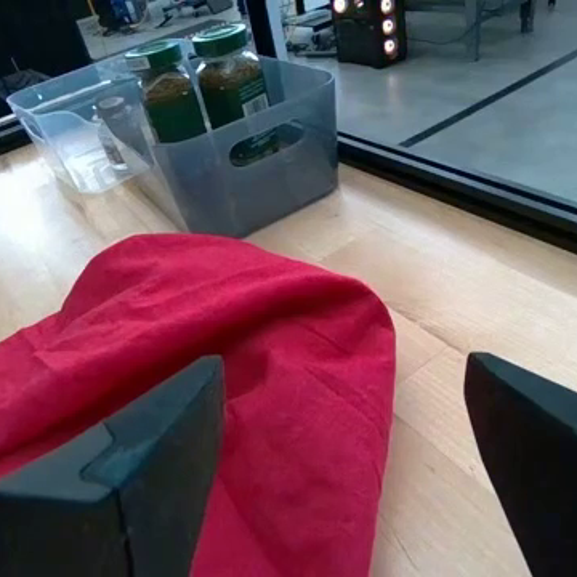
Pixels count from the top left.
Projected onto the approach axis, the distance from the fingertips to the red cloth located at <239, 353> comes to 0.10 m.
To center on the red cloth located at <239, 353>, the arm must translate left.
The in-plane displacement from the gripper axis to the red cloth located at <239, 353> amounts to 0.04 m to the left and 0.05 m down.
